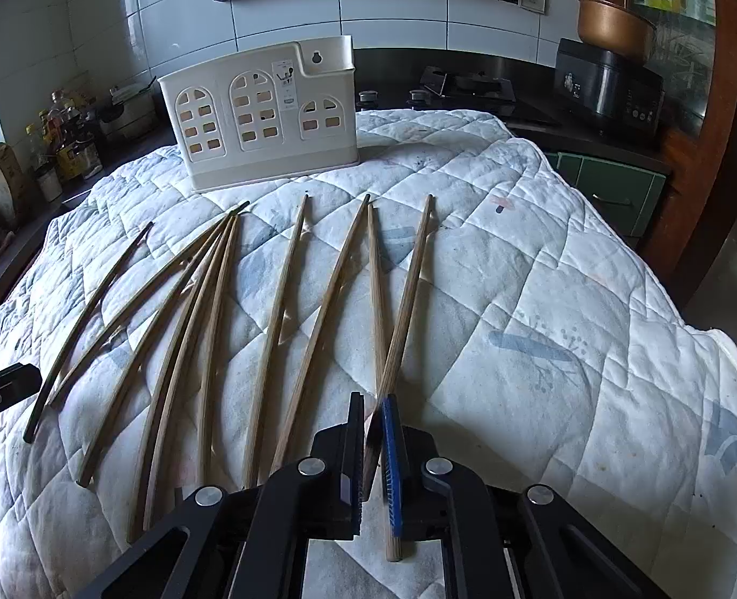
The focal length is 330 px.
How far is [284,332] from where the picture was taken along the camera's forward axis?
7.17 inches

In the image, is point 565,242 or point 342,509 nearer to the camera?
point 342,509

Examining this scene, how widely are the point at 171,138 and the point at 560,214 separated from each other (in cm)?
85.1

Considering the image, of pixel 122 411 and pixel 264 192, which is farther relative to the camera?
pixel 264 192

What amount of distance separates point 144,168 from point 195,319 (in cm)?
45.0

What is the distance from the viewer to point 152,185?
377 mm

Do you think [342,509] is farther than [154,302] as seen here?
No

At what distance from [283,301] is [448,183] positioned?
20.1 cm

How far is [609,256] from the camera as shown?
0.217 meters

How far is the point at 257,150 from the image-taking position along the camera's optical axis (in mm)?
304

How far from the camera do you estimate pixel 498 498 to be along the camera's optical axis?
0.220ft

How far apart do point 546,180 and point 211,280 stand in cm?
34.1

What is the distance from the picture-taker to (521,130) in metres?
0.546

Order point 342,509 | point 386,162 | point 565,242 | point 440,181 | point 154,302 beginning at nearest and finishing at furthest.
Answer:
point 342,509, point 154,302, point 565,242, point 440,181, point 386,162

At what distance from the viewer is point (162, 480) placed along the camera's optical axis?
0.117 m

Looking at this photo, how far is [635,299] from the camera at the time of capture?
0.610 ft

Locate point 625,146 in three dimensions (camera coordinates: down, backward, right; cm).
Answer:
(-39.3, -56.8, 63.4)

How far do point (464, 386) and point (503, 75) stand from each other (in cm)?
115.4

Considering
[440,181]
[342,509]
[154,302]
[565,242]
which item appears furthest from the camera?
[440,181]

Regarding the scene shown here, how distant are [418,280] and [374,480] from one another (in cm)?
12.3

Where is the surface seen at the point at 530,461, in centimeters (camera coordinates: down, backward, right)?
(7.2, -12.3, 7.3)

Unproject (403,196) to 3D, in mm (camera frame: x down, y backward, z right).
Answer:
(-92, -284, 31)

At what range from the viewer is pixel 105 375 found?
160 mm
